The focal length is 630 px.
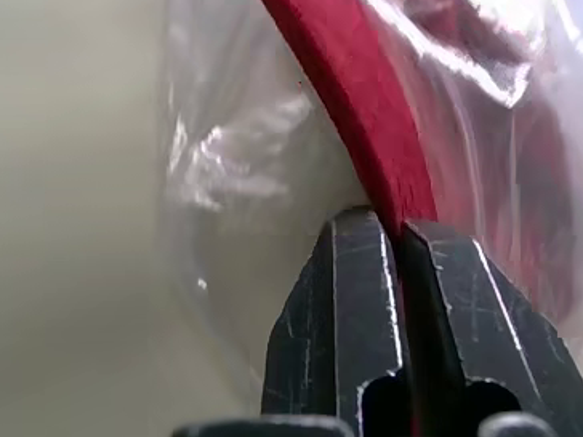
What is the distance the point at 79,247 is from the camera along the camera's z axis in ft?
0.675

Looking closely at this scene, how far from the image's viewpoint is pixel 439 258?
0.079 meters

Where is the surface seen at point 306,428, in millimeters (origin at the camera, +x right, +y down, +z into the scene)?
(2, 20, 60)

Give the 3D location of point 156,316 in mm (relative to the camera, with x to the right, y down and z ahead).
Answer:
(-41, 30, 199)

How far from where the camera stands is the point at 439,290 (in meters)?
0.073

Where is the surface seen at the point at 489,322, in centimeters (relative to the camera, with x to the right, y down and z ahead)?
(2.2, 1.2, 6.9)

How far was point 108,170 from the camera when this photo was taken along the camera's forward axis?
0.736ft

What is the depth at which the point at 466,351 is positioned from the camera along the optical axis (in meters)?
0.066

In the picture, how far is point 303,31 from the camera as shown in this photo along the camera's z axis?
0.106m

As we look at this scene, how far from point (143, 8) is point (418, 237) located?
22.6cm

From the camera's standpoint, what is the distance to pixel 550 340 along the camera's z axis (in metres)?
0.068

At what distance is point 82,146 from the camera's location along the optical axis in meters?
0.228

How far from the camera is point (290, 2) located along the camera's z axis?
0.108 meters
